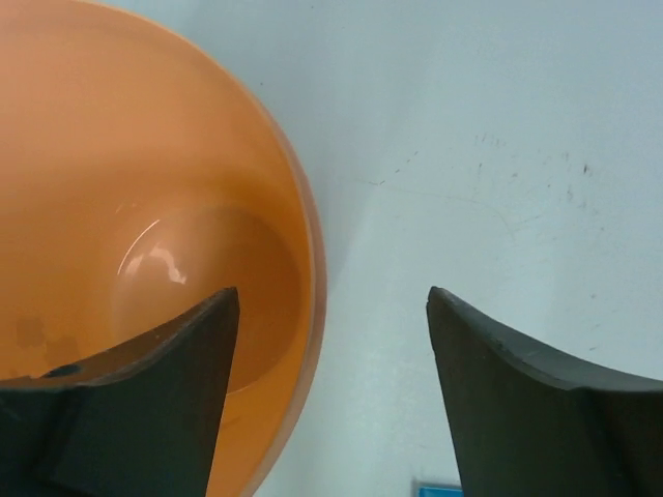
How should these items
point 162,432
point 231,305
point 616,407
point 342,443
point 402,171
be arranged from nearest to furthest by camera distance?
point 616,407 < point 162,432 < point 231,305 < point 342,443 < point 402,171

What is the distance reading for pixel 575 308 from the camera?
38.6cm

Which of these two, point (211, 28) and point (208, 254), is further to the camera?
point (211, 28)

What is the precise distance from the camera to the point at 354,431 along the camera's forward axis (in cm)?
36.8

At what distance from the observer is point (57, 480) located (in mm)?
64

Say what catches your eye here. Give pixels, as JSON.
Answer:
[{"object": "orange bucket", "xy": [155, 207]}]

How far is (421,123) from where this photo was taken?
1.354 feet

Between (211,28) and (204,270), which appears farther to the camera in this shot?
(211,28)

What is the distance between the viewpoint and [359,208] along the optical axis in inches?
15.71

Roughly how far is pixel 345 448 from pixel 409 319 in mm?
131

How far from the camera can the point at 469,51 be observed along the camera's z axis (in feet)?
1.39

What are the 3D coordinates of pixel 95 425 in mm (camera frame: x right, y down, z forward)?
(-43, 31, 72)

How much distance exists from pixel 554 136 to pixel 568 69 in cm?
7.7

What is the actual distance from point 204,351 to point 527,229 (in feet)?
1.19

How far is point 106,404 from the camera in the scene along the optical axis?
0.07m

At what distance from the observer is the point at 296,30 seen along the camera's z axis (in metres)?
0.43

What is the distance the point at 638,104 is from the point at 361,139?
0.29m

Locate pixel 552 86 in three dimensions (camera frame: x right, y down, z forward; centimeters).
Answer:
(22.7, -17.2, 42.0)
